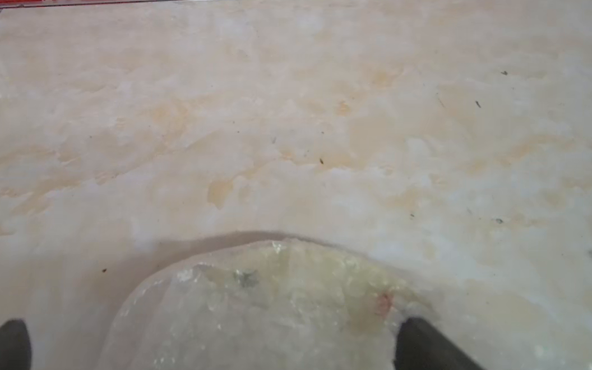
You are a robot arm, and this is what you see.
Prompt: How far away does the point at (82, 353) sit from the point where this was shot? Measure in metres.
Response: About 0.174 m

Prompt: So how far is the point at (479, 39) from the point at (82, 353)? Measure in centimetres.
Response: About 36.7 cm

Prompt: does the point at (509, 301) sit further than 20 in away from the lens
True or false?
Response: False

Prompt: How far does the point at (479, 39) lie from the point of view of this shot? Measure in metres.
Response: About 0.354 m

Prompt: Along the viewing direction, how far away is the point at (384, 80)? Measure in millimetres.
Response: About 312 mm

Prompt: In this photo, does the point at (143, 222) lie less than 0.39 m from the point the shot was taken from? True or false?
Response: True

